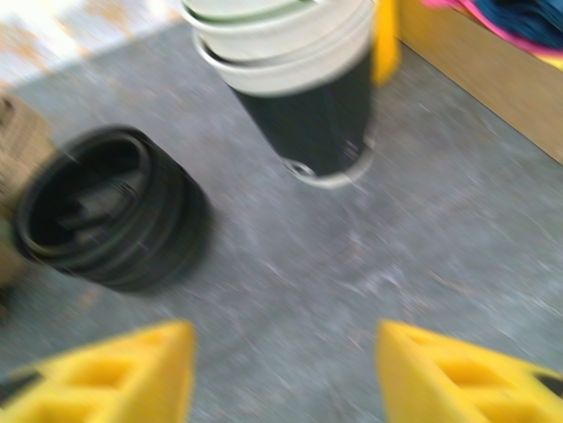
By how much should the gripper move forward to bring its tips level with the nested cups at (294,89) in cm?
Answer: 8.9 cm
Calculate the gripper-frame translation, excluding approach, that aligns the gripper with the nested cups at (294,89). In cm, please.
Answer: right 0.4 cm and up 5.4 cm
